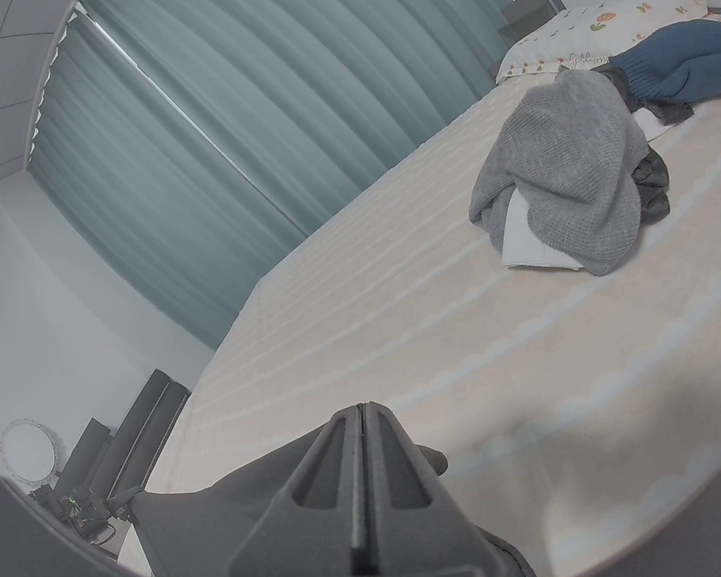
Need depth of point (x=405, y=135) from the camera.
115.7 cm
Depth of point (x=177, y=138) from the viewer?
117.2 cm
What depth does the camera see point (x=189, y=336) at?
219.7 cm
Which is more close to camera, point (x=170, y=459) or point (x=375, y=158)?
point (x=170, y=459)
please estimate depth for point (x=188, y=178)
132.8 cm
Where along the depth axis is point (x=497, y=450), counting from the camera?
15.3 cm
